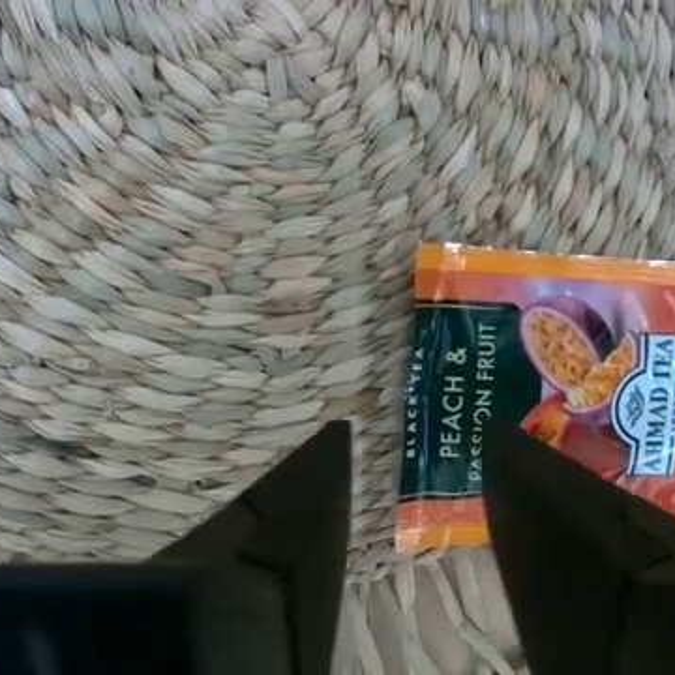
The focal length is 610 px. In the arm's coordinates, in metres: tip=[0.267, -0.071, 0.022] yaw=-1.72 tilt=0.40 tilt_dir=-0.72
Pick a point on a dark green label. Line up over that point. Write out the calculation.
Dark green label: at (471, 374)
Spot straight below the gripper: (399, 435)
Error right in the image ≈ 0.014 m
Error up in the image ≈ 0.013 m
Image right, in the arm's axes = (cos(yaw), sin(yaw)) = (cos(-1.72), sin(-1.72)) = (-0.149, -0.989)
Image up, in the arm's axes = (-sin(yaw), cos(yaw)) = (0.989, -0.149)
Move = error right × image right + error up × image up = 0.014 × (-0.149, -0.989) + 0.013 × (0.989, -0.149) = (0.011, -0.016) m
New position = tip + move = (0.267, -0.071) + (0.011, -0.016) = (0.278, -0.087) m
Distance to move = √(0.011² + (-0.016)²) = 0.019 m
Lined up already (within 0.02 m)? 0.019 < 0.02, so yes
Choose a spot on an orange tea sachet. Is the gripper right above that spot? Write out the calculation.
Orange tea sachet: at (569, 340)
Spot straight below the gripper: (399, 435)
Error right in the image ≈ 0.035 m
Error up in the image ≈ 0.019 m
Image right, in the arm's axes = (cos(yaw), sin(yaw)) = (cos(-1.72), sin(-1.72)) = (-0.149, -0.989)
Image up, in the arm's axes = (-sin(yaw), cos(yaw)) = (0.989, -0.149)
Move = error right × image right + error up × image up = 0.035 × (-0.149, -0.989) + 0.019 × (0.989, -0.149) = (0.014, -0.037) m
New position = tip + move = (0.267, -0.071) + (0.014, -0.037) = (0.281, -0.108) m
Distance to move = √(0.014² + (-0.037)²) = 0.040 m
Lined up (within 0.02 m)? 0.040 ≥ 0.02, so no
